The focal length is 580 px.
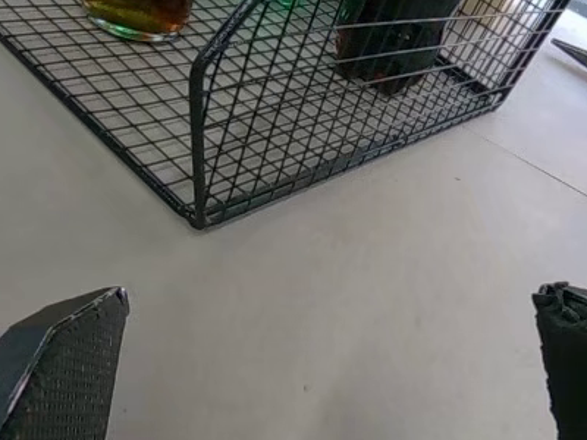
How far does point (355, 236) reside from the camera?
0.235 m

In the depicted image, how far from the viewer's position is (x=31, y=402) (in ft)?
0.208

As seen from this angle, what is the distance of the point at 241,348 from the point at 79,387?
3.83 inches

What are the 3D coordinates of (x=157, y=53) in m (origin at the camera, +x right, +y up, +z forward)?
(-0.069, 0.084, 0.294)

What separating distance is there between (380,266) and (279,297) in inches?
1.93

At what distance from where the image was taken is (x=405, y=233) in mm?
248

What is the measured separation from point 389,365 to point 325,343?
2.2 cm

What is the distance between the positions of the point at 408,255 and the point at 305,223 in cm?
4.4

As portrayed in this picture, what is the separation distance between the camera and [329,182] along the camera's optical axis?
0.860 ft

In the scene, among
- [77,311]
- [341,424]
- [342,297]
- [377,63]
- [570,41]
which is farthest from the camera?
[570,41]

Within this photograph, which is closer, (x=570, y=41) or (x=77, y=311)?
(x=77, y=311)

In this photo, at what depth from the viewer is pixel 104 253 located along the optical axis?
0.606 feet

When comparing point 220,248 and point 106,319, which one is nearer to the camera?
point 106,319

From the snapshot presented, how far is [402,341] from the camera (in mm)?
196

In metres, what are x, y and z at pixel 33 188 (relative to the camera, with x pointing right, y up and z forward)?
(-0.089, 0.011, 0.196)

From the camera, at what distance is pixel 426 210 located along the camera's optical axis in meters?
0.269

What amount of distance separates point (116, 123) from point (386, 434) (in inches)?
6.32

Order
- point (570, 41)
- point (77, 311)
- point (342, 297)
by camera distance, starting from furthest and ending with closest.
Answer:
1. point (570, 41)
2. point (342, 297)
3. point (77, 311)

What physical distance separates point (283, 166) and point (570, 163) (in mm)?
205

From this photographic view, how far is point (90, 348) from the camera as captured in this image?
0.084 m

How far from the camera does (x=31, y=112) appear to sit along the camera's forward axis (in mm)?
226

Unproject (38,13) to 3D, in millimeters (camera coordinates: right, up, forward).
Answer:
(-124, 100, 281)

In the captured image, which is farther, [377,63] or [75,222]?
[377,63]
